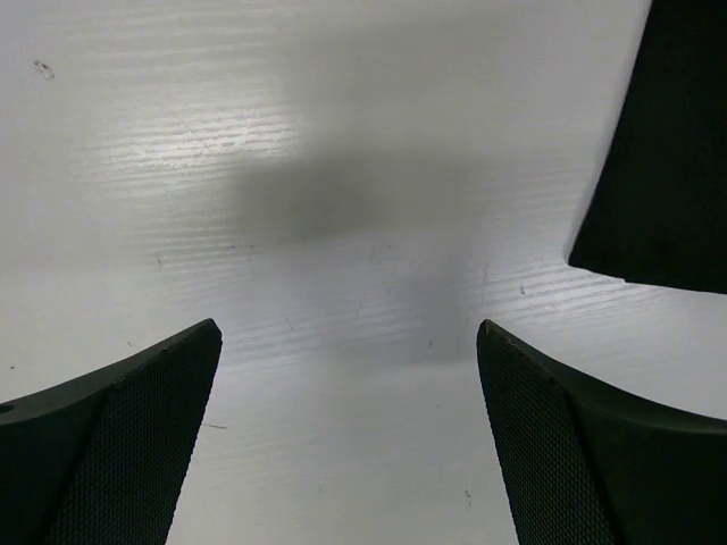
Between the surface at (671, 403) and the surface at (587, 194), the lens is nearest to the surface at (587, 194).
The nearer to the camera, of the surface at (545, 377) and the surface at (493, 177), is the surface at (545, 377).
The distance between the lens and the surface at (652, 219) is 8.0 in.
